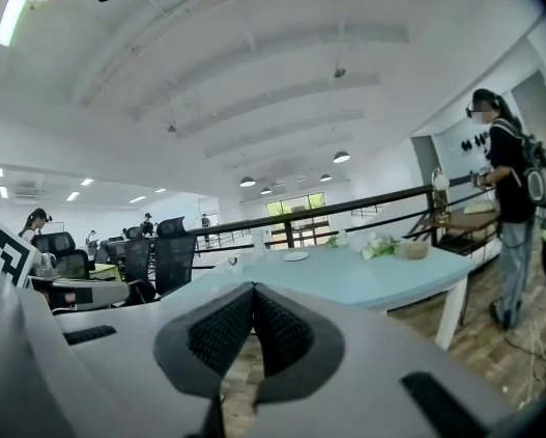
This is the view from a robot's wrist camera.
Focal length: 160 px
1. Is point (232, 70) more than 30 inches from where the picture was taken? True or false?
True
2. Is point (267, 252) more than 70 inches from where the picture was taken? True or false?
False
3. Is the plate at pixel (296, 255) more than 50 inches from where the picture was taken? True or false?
False
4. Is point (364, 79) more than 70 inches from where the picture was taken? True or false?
True
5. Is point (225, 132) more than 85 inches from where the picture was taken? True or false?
True
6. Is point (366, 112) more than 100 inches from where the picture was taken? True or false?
True
